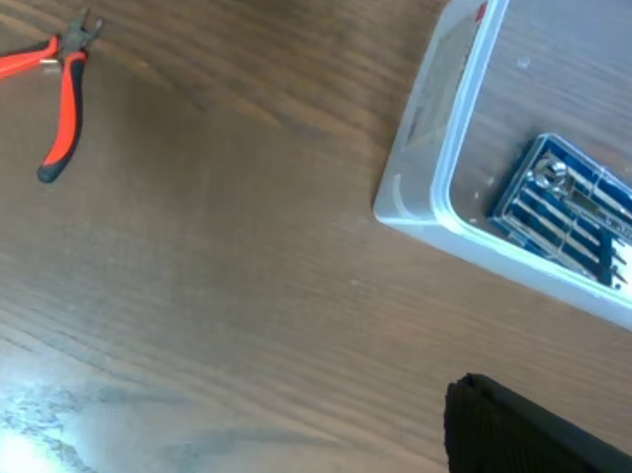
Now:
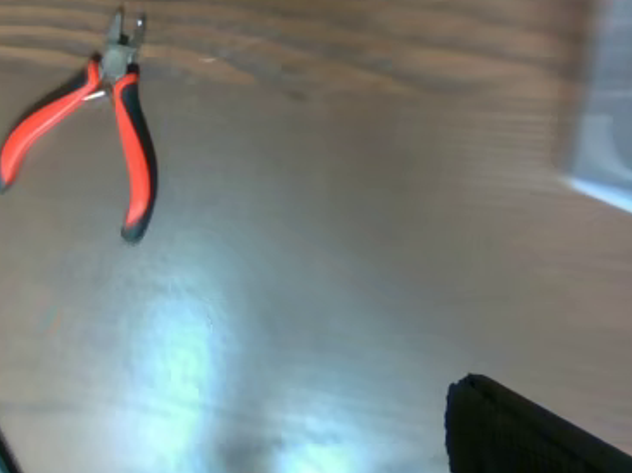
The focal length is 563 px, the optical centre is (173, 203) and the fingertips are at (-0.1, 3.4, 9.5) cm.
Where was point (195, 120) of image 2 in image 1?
[122, 105]
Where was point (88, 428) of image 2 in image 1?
out of view
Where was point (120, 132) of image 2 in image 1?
[61, 92]
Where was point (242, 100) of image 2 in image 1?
[161, 101]
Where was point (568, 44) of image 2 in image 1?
[385, 123]
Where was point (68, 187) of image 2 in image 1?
[3, 127]
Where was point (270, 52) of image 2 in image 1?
[188, 72]
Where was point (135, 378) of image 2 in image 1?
[10, 309]
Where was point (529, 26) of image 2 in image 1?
[362, 105]
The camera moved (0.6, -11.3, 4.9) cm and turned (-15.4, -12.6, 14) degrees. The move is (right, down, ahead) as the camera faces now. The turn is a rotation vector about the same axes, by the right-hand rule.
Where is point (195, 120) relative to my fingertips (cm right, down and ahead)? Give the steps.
Same point in image 1: (122, 105)
Lens distortion: small
Corrected for the turn = (122, 105) rotated by (15.4, 12.6, -14) degrees = (203, -60)
Parallax in y = -60 − 120 = -180 px
Pixels from centre = -60 − 203 = -263 px
Depth = (focal length × move down − pixels from centre × move ahead) ÷ parallax = (563 × (-11.3) − (-263) × 4.9) ÷ (-180) = (-6361.9 − (-1288.7)) ÷ (-180) = -5073.2 ÷ (-180) = 28.2 cm
Right of the camera = (x − centre x) × depth ÷ focal length = (195 − 173) × 28.2 ÷ 563 = 1.1 cm
Down from the camera = (y − centre y) × depth ÷ focal length = (120 − 203) × 28.2 ÷ 563 = -4.2 cm
From the fingertips = (right, down, depth) − fingertips = (1.1, -4.2, 28.2) − (-0.1, 3.4, 9.5) = (1.2, -7.6, 18.7) cm
Between the fingers? no
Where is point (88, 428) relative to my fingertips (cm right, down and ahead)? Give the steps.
Same point in image 1: out of view, so can't triangulate
Estimated depth ≈ 31.4 cm
Right of the camera ≈ -4.8 cm
Down from the camera ≈ 12.7 cm
From the fingertips = (right, down, depth) − fingertips = (-4.8, 12.7, 31.4) − (-0.1, 3.4, 9.5) = (-4.7, 9.3, 21.9) cm
Between the fingers? no
